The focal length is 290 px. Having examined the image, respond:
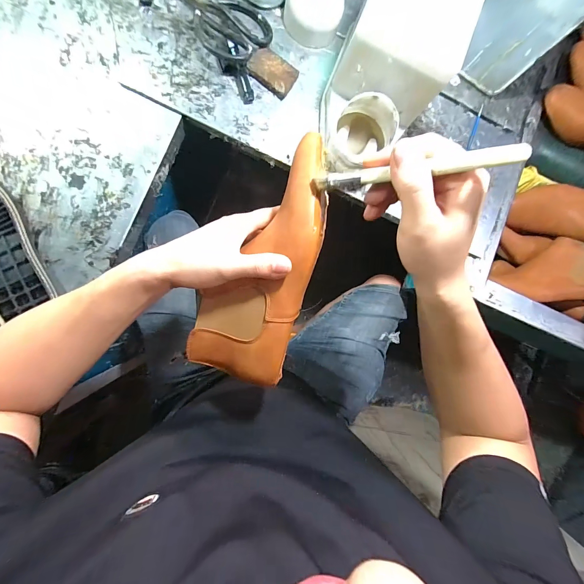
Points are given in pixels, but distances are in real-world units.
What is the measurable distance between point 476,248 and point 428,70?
1.028ft

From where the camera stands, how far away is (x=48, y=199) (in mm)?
400

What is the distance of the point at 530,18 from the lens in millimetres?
418

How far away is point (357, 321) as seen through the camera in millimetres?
654

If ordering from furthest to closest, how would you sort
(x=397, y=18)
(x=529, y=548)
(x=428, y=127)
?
(x=428, y=127)
(x=397, y=18)
(x=529, y=548)

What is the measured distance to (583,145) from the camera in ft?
1.86

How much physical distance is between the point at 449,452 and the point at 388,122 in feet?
1.47

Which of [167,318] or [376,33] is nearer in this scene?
[376,33]

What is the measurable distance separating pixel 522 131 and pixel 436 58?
0.33m

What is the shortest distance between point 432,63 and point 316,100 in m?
0.18

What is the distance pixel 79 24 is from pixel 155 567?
0.65m

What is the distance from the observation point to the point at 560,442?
4.563ft

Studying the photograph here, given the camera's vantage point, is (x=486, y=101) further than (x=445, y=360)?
Yes

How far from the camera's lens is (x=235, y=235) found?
0.30 metres

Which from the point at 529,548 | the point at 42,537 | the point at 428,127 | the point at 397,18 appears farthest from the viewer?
the point at 428,127

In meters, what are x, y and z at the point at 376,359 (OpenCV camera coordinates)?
(0.184, 0.148, 0.628)

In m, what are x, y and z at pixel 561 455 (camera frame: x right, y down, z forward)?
(1.332, 0.808, 1.417)

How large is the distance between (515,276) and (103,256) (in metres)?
0.77

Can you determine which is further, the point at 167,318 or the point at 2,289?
the point at 167,318

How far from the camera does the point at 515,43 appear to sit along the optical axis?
0.45 m

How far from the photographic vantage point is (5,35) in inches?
15.74

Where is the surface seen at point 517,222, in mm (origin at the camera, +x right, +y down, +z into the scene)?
(490, -151, 623)

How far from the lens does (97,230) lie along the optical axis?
1.340 ft
